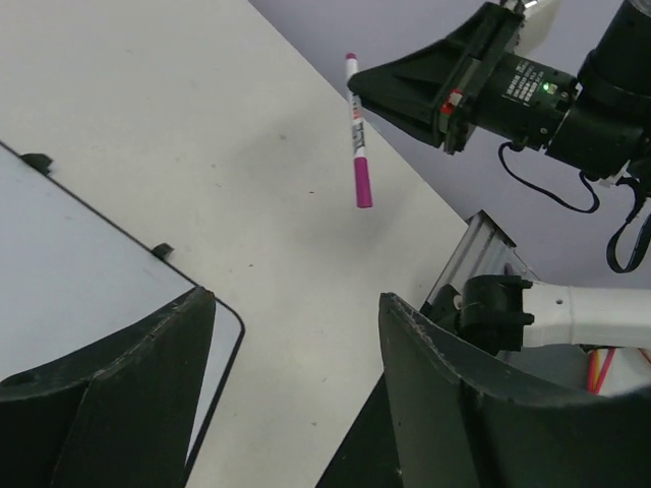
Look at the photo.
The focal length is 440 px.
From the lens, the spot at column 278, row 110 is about 26.6in away.
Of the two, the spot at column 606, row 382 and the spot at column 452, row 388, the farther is the spot at column 606, row 382.
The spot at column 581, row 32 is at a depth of 23.5in.
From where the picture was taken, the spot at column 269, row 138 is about 25.1in away.
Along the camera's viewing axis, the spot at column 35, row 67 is 19.7in out.
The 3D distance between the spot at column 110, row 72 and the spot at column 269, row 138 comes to 8.7in.
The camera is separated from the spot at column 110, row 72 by 21.7in.
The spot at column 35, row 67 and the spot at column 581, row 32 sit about 27.2in from each other.
